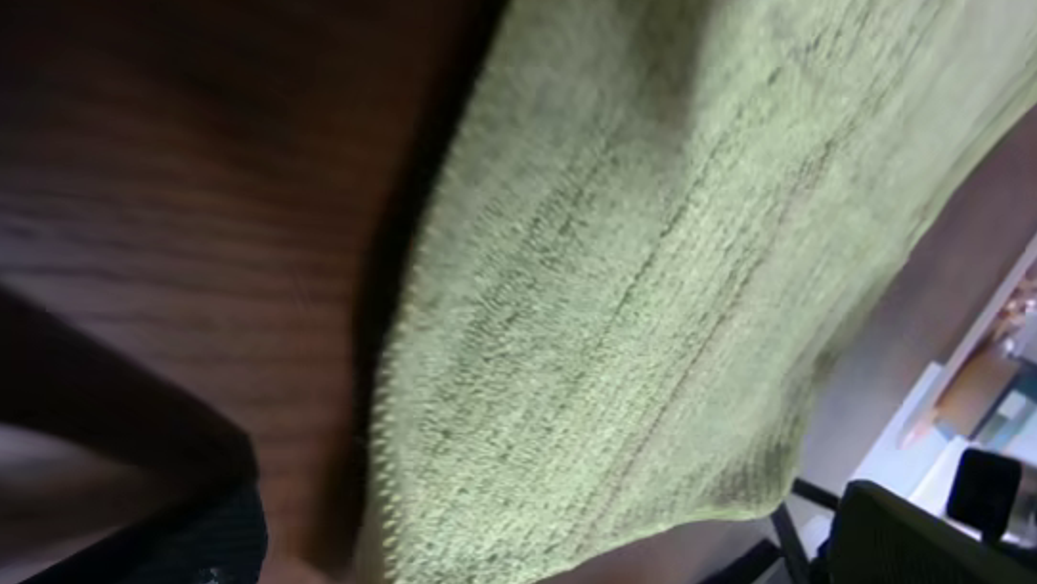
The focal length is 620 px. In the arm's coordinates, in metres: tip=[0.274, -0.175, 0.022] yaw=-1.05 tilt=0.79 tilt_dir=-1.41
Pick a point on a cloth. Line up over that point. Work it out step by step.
Cloth: pixel (747, 100)
Where the gripper would land: (407, 385)
Offset right in the picture ≈ 0.094 m
Offset up in the picture ≈ 0.029 m
Picture right, in the arm's axes = (cos(yaw), sin(yaw)) = (cos(-1.05), sin(-1.05)) = (0.498, -0.867)
Picture up, in the arm's axes = (-sin(yaw), cos(yaw)) = (0.867, 0.498)
Move = offset right × picture right + offset up × picture up = 0.094 × (0.498, -0.867) + 0.029 × (0.867, 0.498) = (0.072, -0.067) m
New position = tip + move = (0.274, -0.175) + (0.072, -0.067) = (0.346, -0.242) m
Distance to move = √(0.072² + (-0.067)²) = 0.098 m
Lined up already (within 0.02 m)? 0.098 ≥ 0.02, so no
